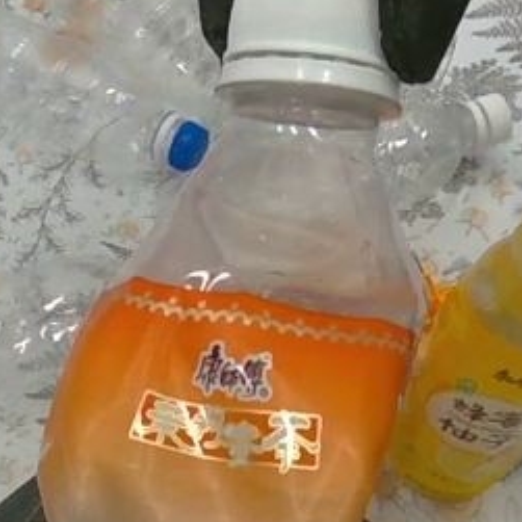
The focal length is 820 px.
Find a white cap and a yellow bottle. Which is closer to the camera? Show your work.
White cap: pixel (304, 11), depth ≈ 12.8 cm
Yellow bottle: pixel (504, 350), depth ≈ 28.9 cm
Compare the depths: 12.8 < 28.9
Closer to the camera: white cap
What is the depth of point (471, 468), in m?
0.38
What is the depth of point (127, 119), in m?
0.53
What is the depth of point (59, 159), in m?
0.55
